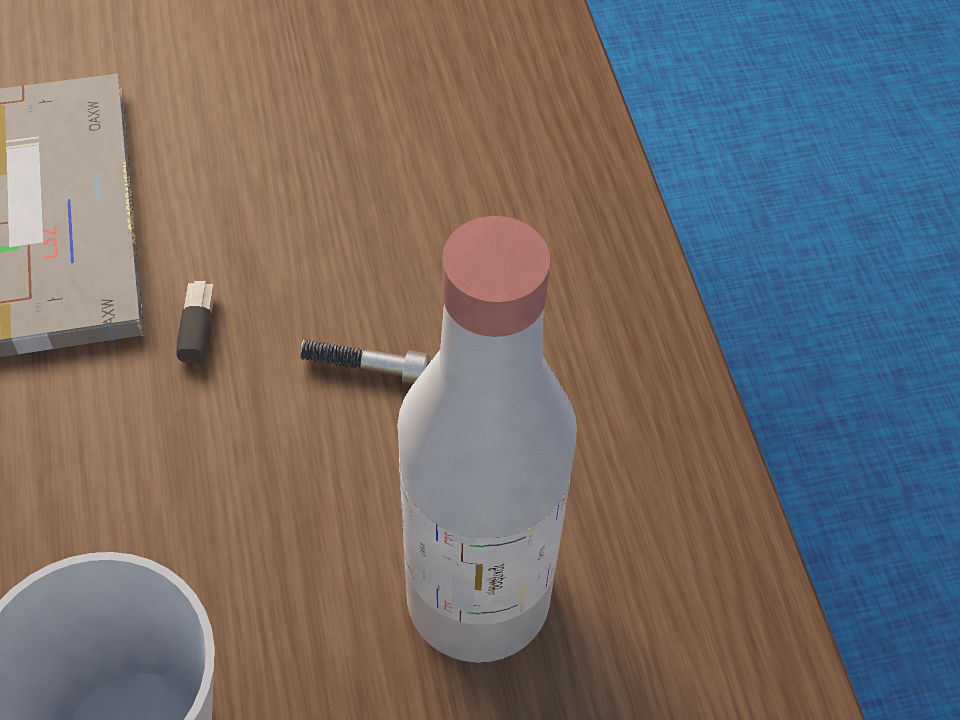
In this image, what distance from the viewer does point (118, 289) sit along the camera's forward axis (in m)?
0.65

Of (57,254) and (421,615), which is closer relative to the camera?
(421,615)

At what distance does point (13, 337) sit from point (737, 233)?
127.2 cm

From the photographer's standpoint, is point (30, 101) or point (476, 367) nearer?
point (476, 367)

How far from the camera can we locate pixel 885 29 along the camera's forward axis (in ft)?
6.50

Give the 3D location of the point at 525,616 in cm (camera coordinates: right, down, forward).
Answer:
(1.8, 9.9, 54.0)

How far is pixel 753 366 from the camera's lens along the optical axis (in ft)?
5.46

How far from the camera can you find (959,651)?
147.3cm

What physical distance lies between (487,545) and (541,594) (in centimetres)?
7.1

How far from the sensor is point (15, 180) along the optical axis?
681mm

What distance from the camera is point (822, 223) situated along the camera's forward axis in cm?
178.5

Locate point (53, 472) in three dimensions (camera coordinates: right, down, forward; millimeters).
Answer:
(-186, 49, 608)

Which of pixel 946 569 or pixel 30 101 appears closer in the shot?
pixel 30 101

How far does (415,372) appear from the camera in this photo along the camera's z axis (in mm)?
624

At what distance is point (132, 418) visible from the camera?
623 mm

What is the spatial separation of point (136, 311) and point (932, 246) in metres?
1.35

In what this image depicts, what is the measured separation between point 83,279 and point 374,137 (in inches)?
6.54

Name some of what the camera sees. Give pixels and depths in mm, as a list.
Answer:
- bottle (486, 451): 435 mm
